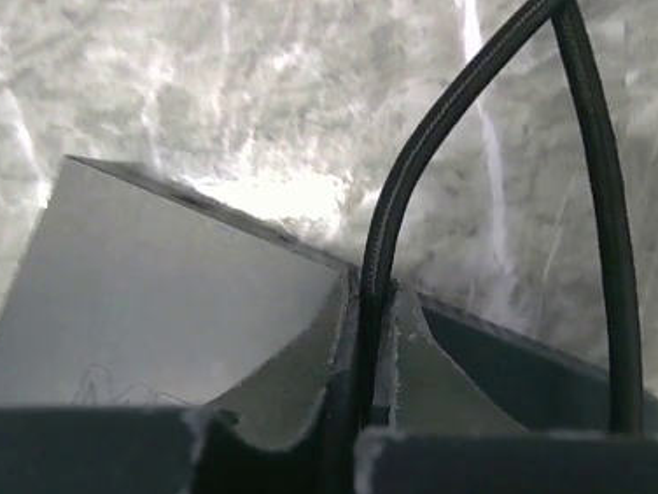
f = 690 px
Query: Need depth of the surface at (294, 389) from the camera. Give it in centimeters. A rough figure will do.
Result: around 9 centimeters
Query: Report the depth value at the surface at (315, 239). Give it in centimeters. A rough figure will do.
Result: around 19 centimeters
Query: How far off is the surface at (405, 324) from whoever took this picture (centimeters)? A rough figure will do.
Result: around 11 centimeters
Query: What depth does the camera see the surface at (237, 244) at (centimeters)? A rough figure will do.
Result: around 17 centimeters
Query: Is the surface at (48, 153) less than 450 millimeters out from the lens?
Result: yes
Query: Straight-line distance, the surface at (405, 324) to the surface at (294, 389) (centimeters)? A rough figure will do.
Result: around 3 centimeters
